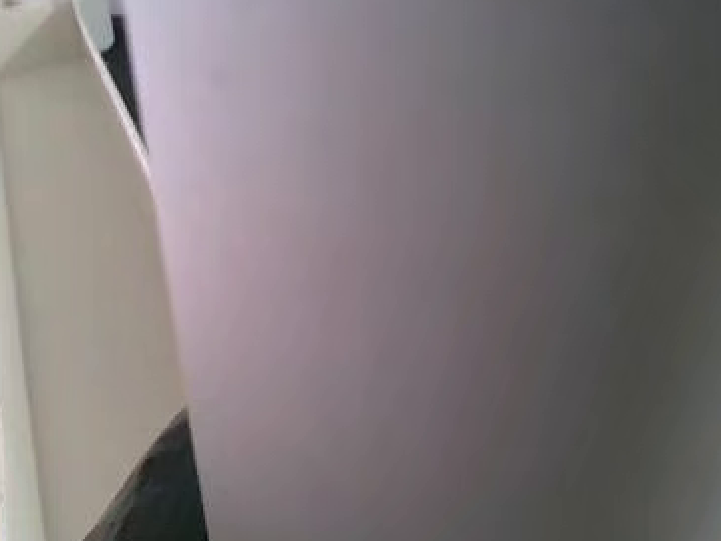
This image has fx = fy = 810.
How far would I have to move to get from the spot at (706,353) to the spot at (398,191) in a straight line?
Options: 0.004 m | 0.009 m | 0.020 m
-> 0.020 m
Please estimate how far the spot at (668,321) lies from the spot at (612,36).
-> 0.016 m
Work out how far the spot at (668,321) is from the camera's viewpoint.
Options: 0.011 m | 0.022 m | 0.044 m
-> 0.044 m
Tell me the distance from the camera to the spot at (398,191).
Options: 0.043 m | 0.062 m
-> 0.043 m
